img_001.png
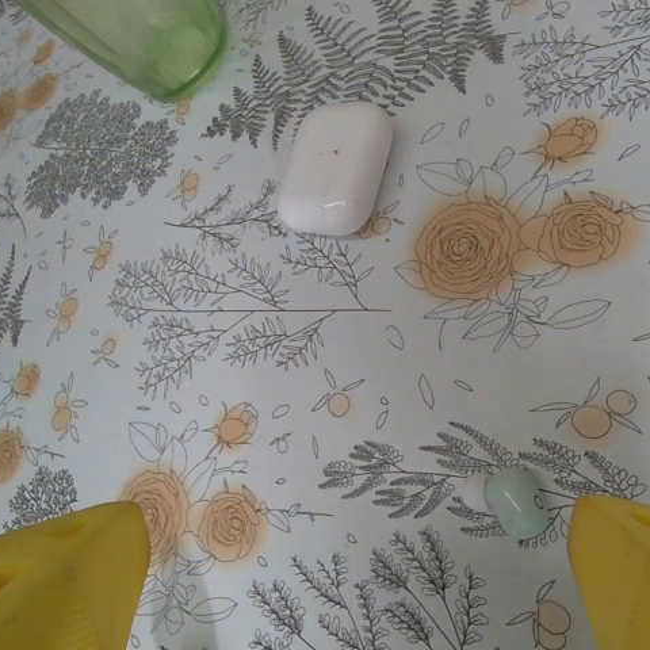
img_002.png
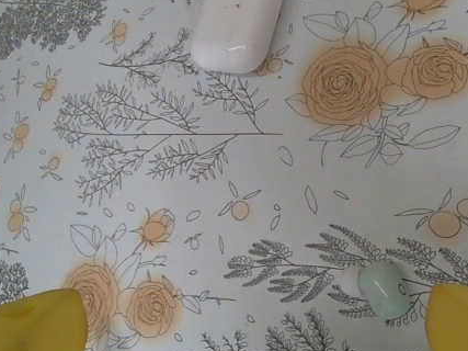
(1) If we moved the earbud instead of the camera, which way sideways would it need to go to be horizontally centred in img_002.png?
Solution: left
